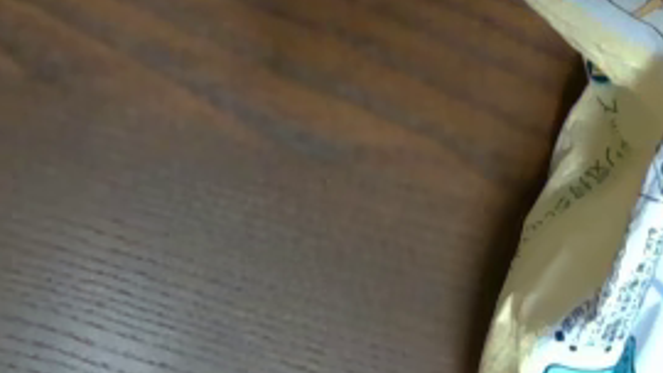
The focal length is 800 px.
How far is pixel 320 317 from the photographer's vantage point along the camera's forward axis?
0.832 feet

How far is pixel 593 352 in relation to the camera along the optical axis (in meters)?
0.197

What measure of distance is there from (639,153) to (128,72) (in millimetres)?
147

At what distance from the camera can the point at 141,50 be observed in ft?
0.788

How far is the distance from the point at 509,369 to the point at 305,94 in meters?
0.100

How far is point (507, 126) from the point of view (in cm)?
25.0

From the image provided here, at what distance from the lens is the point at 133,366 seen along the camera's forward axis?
25.2 centimetres

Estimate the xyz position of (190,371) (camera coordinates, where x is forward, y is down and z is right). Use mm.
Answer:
(253, 58, -44)

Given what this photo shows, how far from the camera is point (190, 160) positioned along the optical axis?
24.5 centimetres

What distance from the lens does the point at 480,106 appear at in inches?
9.79

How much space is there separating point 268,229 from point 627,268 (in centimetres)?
10.9

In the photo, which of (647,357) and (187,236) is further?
(187,236)

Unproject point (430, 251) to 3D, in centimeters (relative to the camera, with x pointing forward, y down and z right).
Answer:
(25.3, 2.0, 3.1)

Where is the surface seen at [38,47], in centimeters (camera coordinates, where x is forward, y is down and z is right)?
(23.8, -4.2, -8.8)

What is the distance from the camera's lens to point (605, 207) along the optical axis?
18.9 cm

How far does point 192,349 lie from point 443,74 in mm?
116

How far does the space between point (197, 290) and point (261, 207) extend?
3.3 cm

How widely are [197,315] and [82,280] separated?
37mm

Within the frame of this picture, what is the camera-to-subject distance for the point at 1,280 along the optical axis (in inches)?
9.68

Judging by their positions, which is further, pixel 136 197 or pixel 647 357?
pixel 136 197
